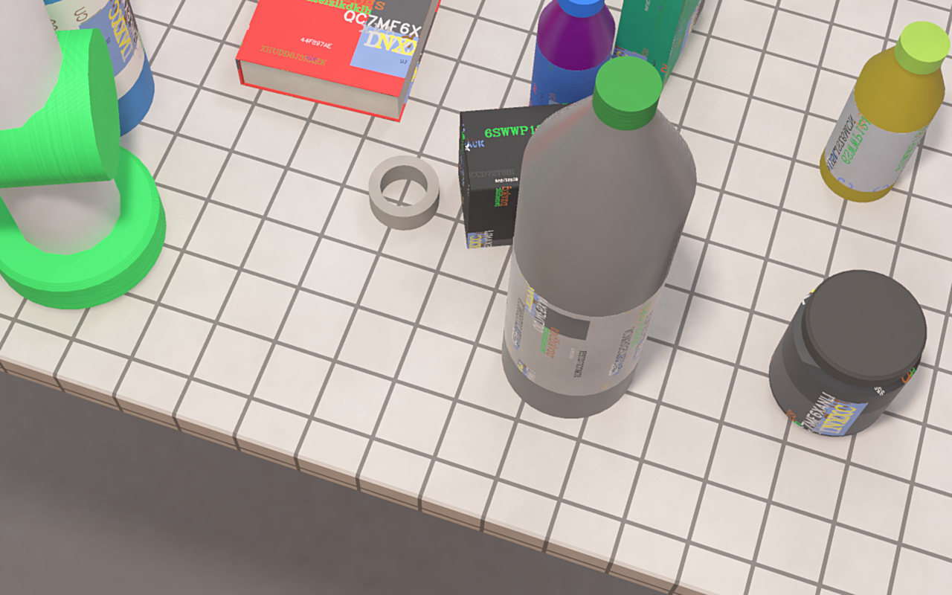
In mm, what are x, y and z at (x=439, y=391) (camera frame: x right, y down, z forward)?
(-23, 60, 901)

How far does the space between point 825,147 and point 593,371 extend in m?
0.267

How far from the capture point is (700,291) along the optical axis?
0.937 metres

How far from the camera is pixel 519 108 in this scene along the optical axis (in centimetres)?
90.2

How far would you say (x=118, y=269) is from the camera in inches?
35.28

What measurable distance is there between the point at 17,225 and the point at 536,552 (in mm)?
1007

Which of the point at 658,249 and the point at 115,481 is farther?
the point at 115,481

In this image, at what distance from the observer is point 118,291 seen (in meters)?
0.913

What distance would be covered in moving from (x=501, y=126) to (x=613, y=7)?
194 millimetres

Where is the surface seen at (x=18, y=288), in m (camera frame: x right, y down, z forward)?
(-0.295, -0.006, 0.905)

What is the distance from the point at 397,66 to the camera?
0.969 metres

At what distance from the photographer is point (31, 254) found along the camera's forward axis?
0.896 meters

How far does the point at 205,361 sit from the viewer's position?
906 millimetres

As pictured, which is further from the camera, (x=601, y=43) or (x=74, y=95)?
(x=601, y=43)

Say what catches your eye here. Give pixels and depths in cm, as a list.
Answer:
- jar (847,352): 81.7 cm

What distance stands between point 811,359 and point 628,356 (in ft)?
0.356

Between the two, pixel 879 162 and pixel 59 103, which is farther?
pixel 879 162

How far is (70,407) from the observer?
1.814m
